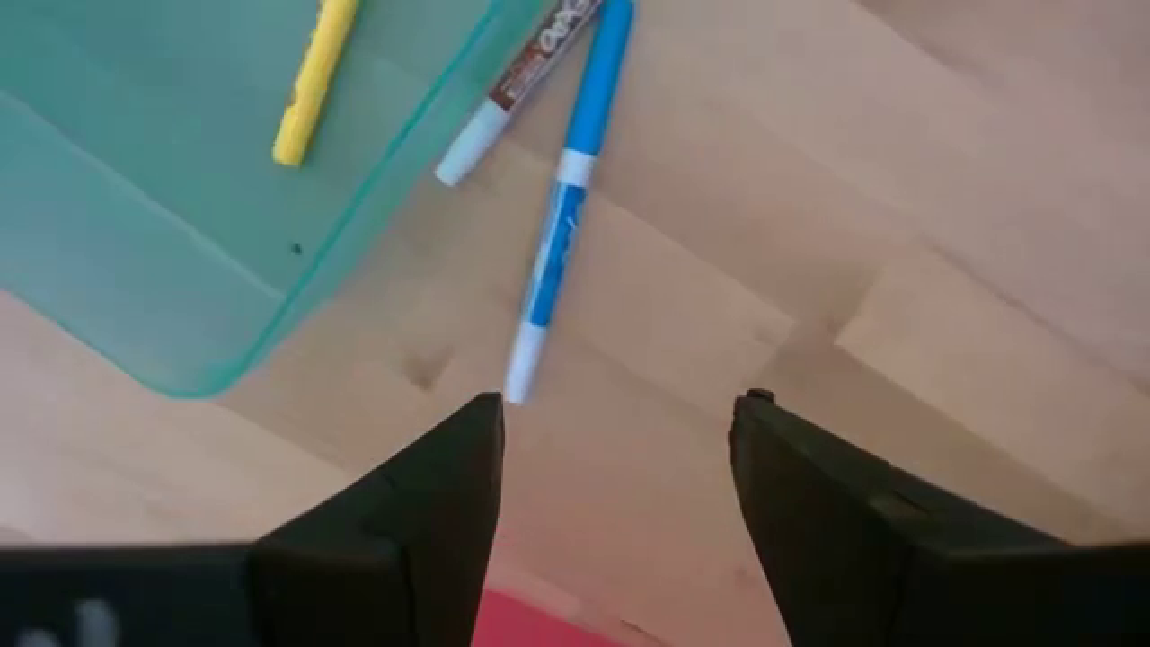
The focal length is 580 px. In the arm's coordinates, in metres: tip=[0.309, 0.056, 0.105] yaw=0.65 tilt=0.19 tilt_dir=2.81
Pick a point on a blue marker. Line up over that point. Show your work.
Blue marker: pixel (566, 203)
Where the gripper would land: (633, 316)
Offset right in the picture ≈ -0.023 m
Offset up in the picture ≈ 0.039 m
Picture right, in the arm's axes = (cos(yaw), sin(yaw)) = (cos(0.65), sin(0.65)) = (0.796, 0.605)
Picture up, in the arm's axes = (-sin(yaw), cos(yaw)) = (-0.605, 0.796)
Move = offset right × picture right + offset up × picture up = -0.023 × (0.796, 0.605) + 0.039 × (-0.605, 0.796) = (-0.042, 0.017) m
Target = tip + move = (0.309, 0.056) + (-0.042, 0.017) = (0.267, 0.073) m
Length of the move = √((-0.042)² + 0.017²) = 0.045 m
Lined up before moving (within 0.02 m)? 0.045 ≥ 0.02, so no
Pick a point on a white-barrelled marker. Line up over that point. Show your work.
White-barrelled marker: pixel (523, 81)
Where the gripper would land: (633, 316)
Offset right in the picture ≈ -0.037 m
Offset up in the picture ≈ 0.077 m
Picture right, in the arm's axes = (cos(yaw), sin(yaw)) = (cos(0.65), sin(0.65)) = (0.796, 0.605)
Picture up, in the arm's axes = (-sin(yaw), cos(yaw)) = (-0.605, 0.796)
Move = offset right × picture right + offset up × picture up = -0.037 × (0.796, 0.605) + 0.077 × (-0.605, 0.796) = (-0.076, 0.039) m
Target = tip + move = (0.309, 0.056) + (-0.076, 0.039) = (0.233, 0.095) m
Length of the move = √((-0.076)² + 0.039²) = 0.085 m
Lined up before moving (within 0.02 m)? 0.085 ≥ 0.02, so no
